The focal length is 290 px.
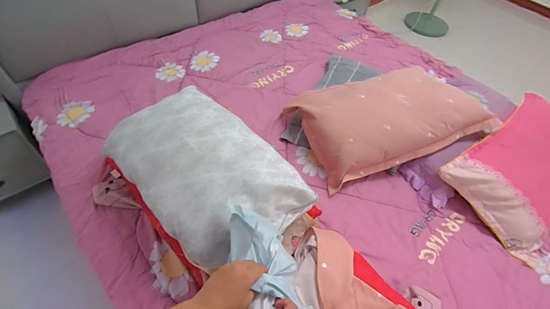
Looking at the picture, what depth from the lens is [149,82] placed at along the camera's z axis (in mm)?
1219

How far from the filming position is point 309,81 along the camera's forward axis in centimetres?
136.8

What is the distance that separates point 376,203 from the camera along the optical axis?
3.252ft

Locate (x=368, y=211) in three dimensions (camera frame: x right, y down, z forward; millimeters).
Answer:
(314, 192, 974)

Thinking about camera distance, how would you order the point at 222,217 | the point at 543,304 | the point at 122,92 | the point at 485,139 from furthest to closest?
the point at 122,92 → the point at 485,139 → the point at 543,304 → the point at 222,217

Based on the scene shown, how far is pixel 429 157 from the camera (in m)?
1.033

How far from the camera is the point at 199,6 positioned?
4.920 feet

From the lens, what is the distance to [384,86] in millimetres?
1045

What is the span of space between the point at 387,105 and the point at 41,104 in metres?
1.293

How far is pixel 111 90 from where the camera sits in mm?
1177

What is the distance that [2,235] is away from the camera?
1.306 metres

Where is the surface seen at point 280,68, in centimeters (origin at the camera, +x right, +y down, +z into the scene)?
(2.6, -41.0, 138.0)

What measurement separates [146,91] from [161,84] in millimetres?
65

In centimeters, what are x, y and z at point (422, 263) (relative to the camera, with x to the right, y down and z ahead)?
(44.4, 32.8, 88.0)

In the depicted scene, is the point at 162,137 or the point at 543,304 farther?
the point at 543,304

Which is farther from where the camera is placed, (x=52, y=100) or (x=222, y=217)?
(x=52, y=100)

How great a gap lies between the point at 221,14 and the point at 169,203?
1282 mm

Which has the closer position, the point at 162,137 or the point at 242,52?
the point at 162,137

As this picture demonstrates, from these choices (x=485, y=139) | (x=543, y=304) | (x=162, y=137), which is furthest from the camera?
(x=485, y=139)

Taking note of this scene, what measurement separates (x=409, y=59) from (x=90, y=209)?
5.217ft

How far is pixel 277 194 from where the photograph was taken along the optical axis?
72.8 centimetres

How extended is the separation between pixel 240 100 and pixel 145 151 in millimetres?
561

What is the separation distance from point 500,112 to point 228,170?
1.143 metres
